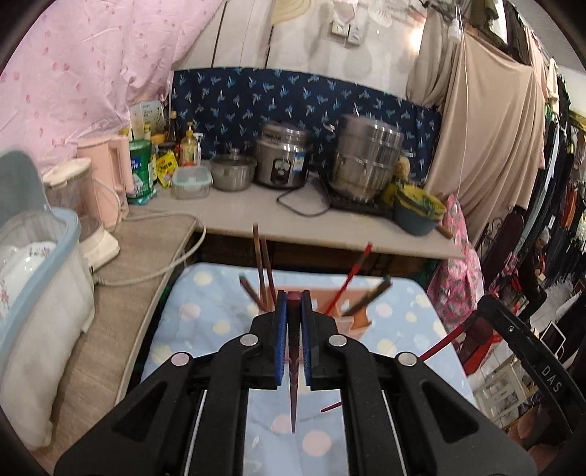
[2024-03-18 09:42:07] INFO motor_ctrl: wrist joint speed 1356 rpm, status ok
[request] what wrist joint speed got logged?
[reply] 1356 rpm
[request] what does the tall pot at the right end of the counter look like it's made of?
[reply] It looks like shiny metal, probably stainless steel.
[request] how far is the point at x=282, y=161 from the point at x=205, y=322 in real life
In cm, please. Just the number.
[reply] 64.6
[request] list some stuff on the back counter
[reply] metal pots, bottles, a plastic container, a green can, a bowl
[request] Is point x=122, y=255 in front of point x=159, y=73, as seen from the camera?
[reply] yes
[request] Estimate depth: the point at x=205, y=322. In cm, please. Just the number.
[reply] 40.9
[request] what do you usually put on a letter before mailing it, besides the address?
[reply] a postage stamp
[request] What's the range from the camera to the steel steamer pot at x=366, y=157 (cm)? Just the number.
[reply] 75.9
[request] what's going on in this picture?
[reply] A gripper is reaching over a table with a light blue polka-dot cloth and a holder of sticks, with a cluttered kitchen counter behind it and clothes hanging on the right.
